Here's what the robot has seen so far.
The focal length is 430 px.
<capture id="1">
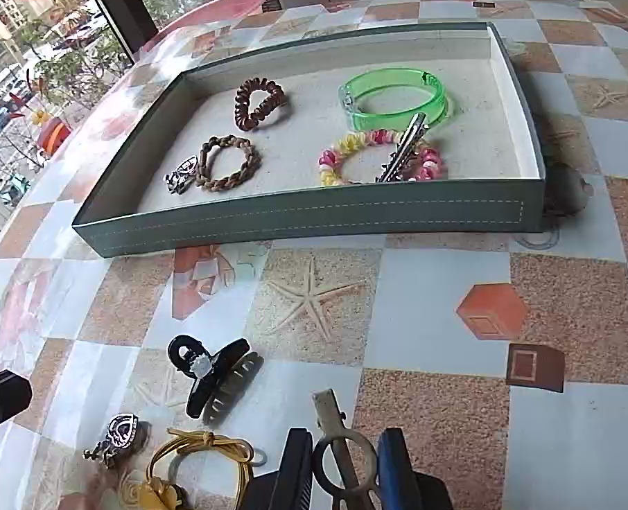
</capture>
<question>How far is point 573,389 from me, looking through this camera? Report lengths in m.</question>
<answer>0.145</answer>
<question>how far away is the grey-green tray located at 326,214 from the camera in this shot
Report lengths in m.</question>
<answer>0.218</answer>
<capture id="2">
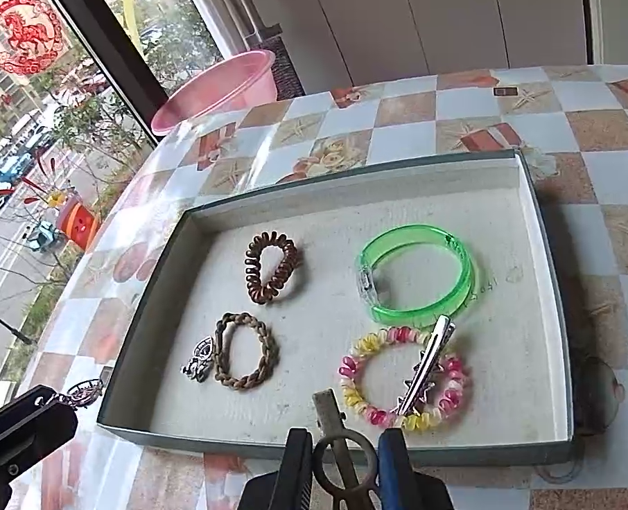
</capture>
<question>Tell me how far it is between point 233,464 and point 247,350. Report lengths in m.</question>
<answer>0.080</answer>
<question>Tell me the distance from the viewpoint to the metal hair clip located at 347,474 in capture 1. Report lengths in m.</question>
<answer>0.114</answer>
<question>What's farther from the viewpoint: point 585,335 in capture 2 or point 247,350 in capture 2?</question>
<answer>point 247,350 in capture 2</answer>
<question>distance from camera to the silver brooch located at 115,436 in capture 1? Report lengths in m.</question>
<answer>0.189</answer>
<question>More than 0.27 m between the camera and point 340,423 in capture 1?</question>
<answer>No</answer>
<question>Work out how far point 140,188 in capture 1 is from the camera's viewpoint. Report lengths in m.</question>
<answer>0.326</answer>
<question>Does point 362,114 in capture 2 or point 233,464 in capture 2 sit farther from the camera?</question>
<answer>point 362,114 in capture 2</answer>
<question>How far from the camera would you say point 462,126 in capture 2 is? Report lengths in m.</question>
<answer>0.377</answer>
